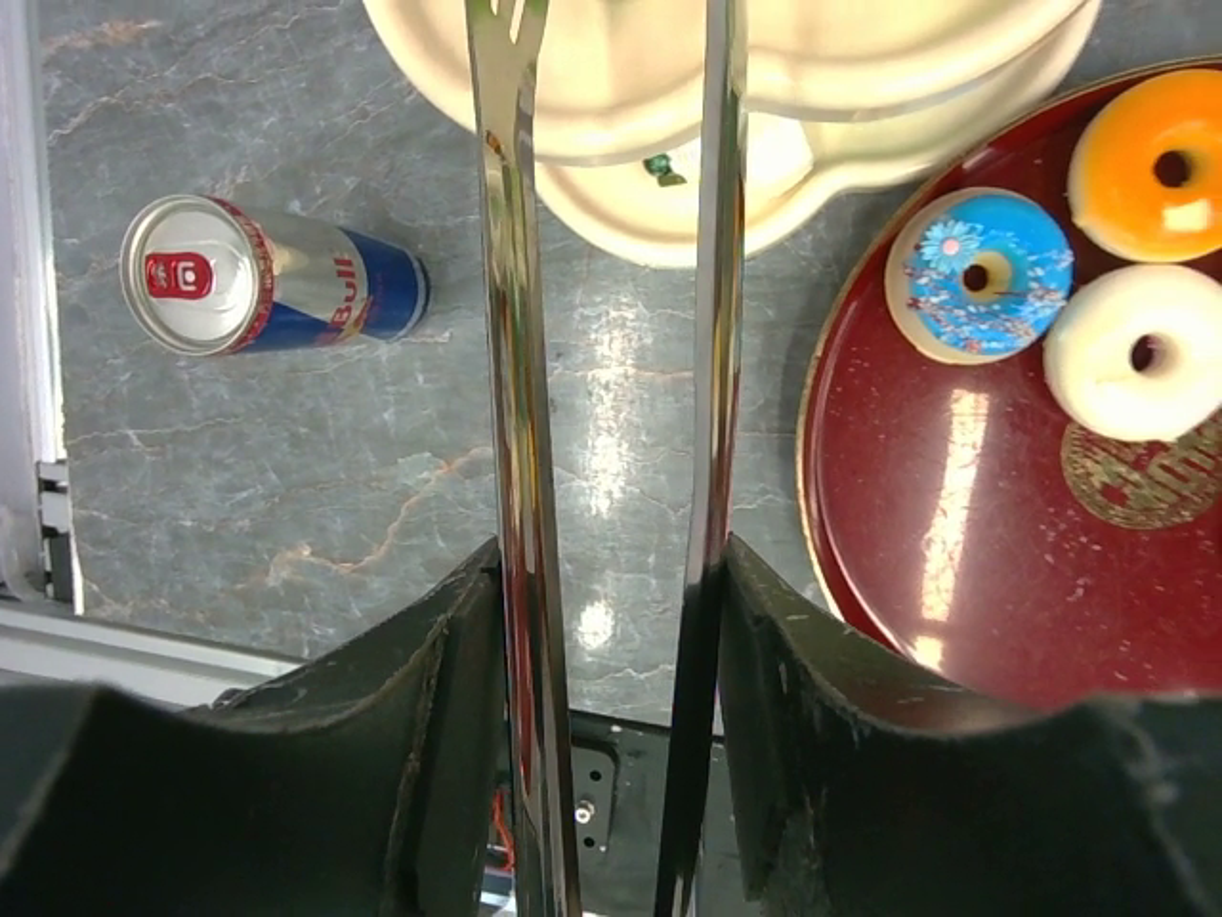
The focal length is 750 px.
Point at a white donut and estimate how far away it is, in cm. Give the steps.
Pixel: (1156, 306)
Edge pixels: (1133, 266), (1133, 440)
Size in the image = 440 - 266 = 174 px
Real size ≈ 6.8 cm
Depth = focal length × real size / size in the image = 750 × 6.8 / 174 = 29.3 cm
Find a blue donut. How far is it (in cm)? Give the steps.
Pixel: (1003, 234)
Edge pixels: (942, 343), (1034, 205)
Size in the image = √((1034 - 942)² + (343 - 205)²) = 166 px
Real size ≈ 6.2 cm
Depth = focal length × real size / size in the image = 750 × 6.2 / 166 = 28.0 cm
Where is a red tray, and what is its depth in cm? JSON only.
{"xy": [1024, 553], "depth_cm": 33.7}
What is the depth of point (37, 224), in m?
0.401
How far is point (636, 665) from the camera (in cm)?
38.5
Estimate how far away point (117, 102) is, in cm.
37.9
